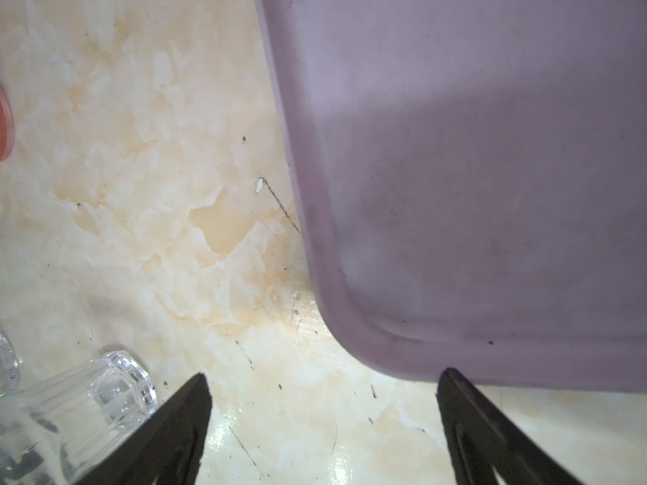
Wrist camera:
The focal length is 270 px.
- How much distance separates the camera from the lavender tray at 514,146? [m] Round it. Answer in a sentence.
- That's 0.09 m.
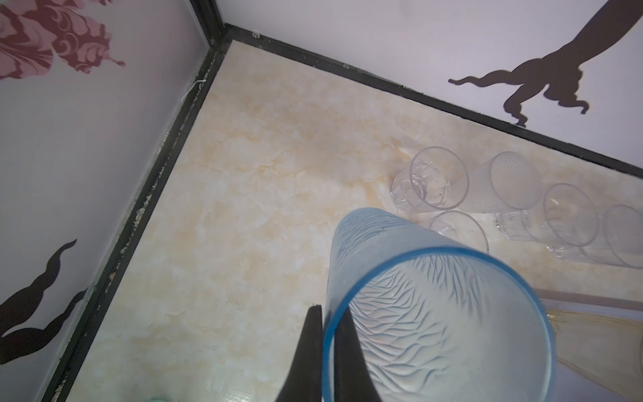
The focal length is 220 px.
- How much distance separates the camera from the spot at 201,93? [m] Round it. Answer in a sentence.
- That's 0.40 m.
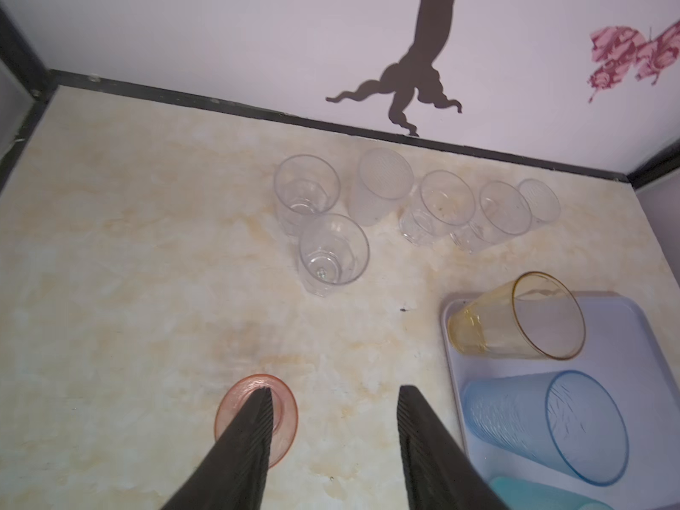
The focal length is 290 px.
- How much distance separates the camera from the spot at 56,343? [m] Round it. Answer in a sentence.
- That's 0.31 m.
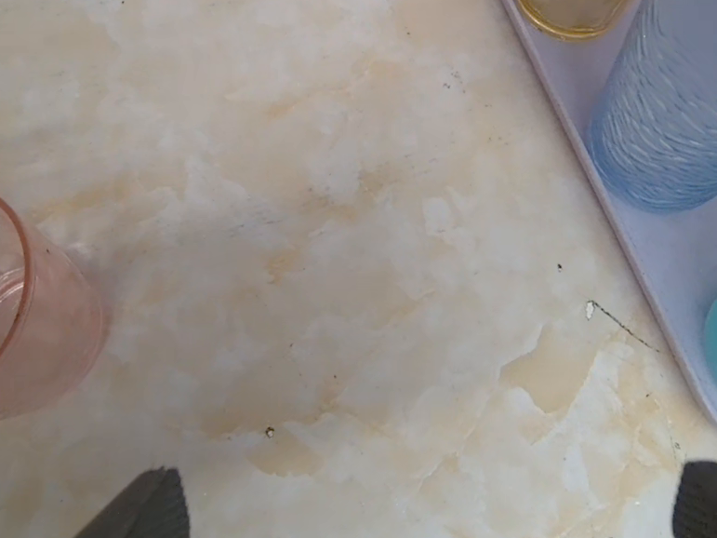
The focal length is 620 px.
- How much distance separates the camera from the table at 296,102? [m] Round it. Answer in a sentence.
- That's 0.31 m.
